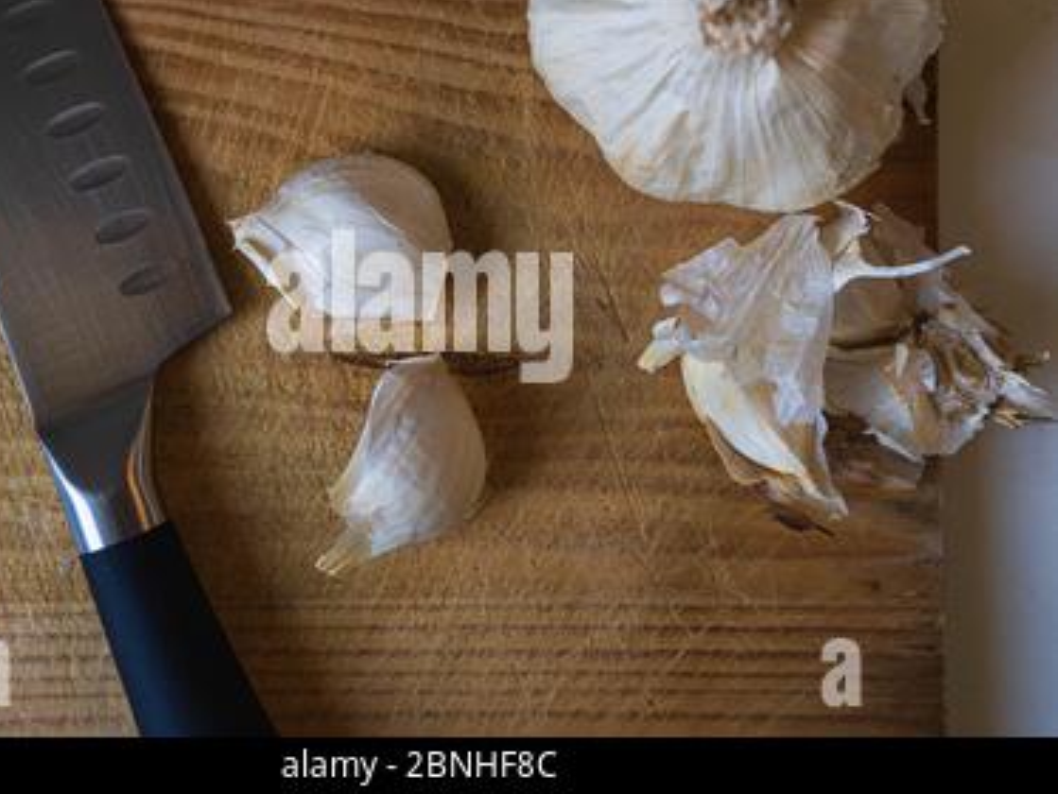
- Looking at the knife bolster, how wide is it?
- 1.4 cm
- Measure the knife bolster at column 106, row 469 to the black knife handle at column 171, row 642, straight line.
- 2.6 cm
